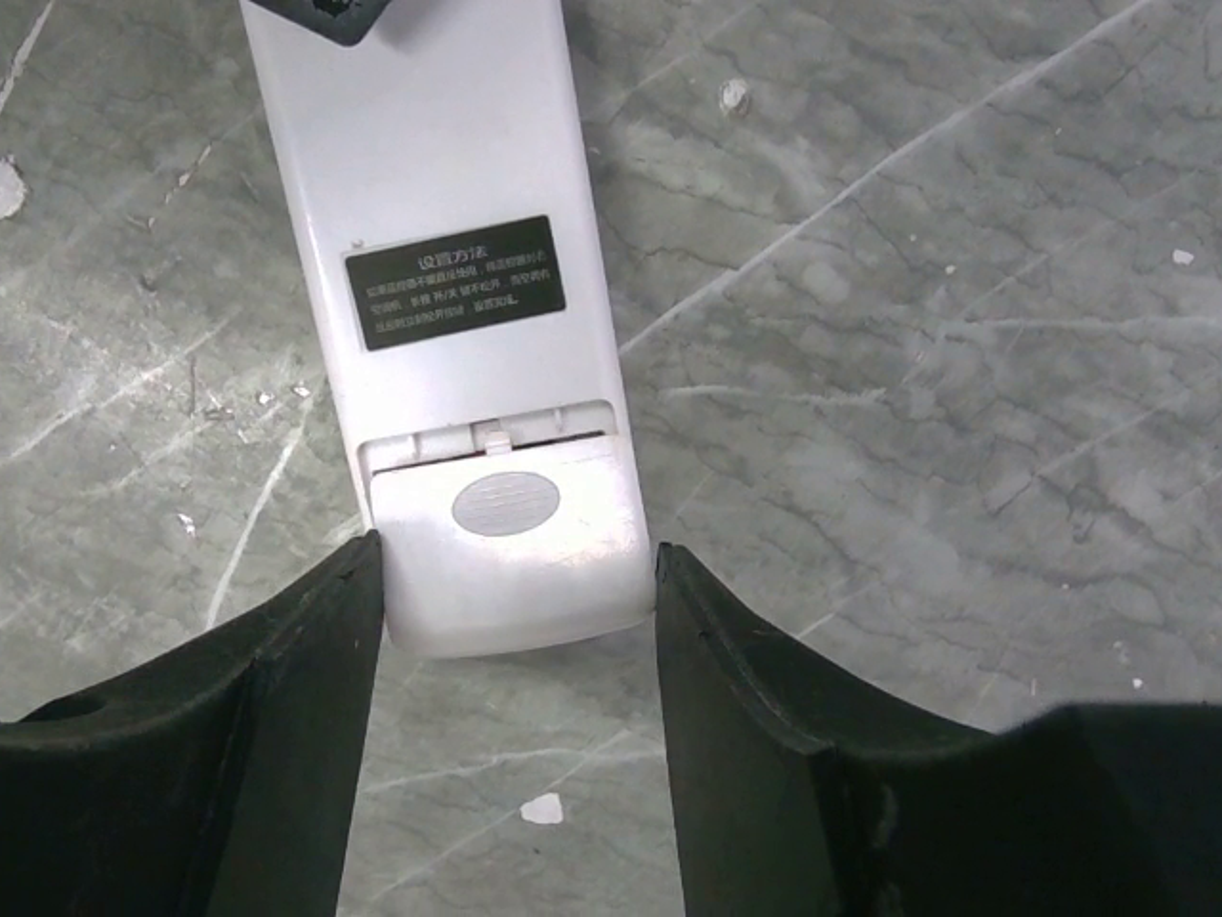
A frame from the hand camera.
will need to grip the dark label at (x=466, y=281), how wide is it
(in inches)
0.6 inches
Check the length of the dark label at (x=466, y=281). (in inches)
1.4 inches
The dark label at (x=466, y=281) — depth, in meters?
0.146 meters
